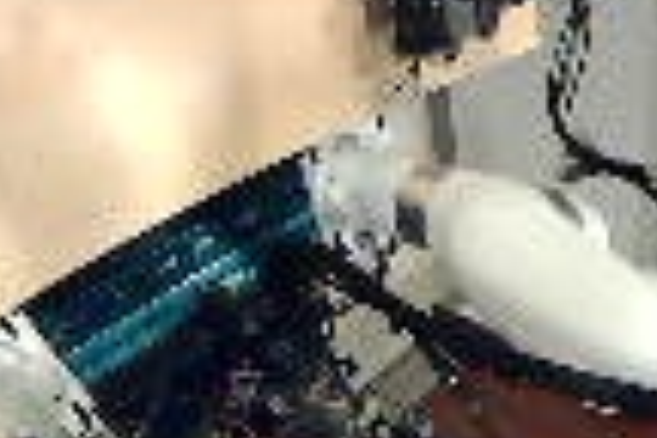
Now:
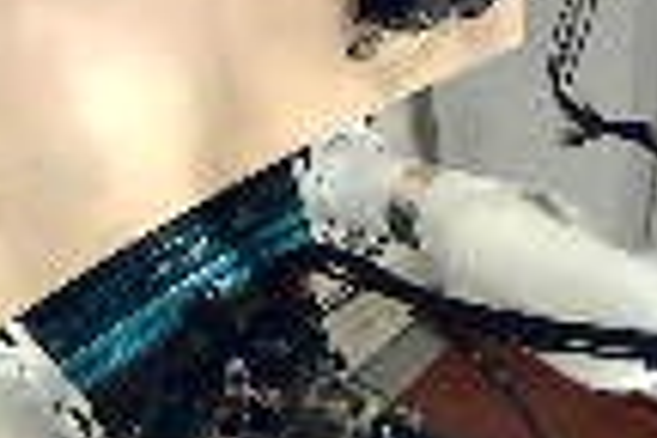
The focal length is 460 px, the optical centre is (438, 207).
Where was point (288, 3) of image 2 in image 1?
[292, 5]
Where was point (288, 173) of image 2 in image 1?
[294, 172]
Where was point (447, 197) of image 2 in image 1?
[455, 202]
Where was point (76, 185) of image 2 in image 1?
[80, 181]
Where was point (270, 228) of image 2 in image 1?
[277, 226]
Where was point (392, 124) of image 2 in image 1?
[403, 121]
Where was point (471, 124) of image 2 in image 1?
[485, 120]
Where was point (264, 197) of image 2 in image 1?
[269, 195]
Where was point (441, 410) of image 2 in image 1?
[452, 418]
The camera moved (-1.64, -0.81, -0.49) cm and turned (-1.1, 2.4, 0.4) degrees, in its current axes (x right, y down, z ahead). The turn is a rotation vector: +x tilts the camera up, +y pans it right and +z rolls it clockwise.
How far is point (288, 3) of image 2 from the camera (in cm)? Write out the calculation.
Same point in image 1: (292, 5)
Lens distortion: too large to triangulate
Estimated depth ≈ 40.5 cm
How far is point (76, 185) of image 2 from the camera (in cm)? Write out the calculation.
Same point in image 1: (80, 181)
Lens distortion: too large to triangulate
Estimated depth ≈ 29.9 cm
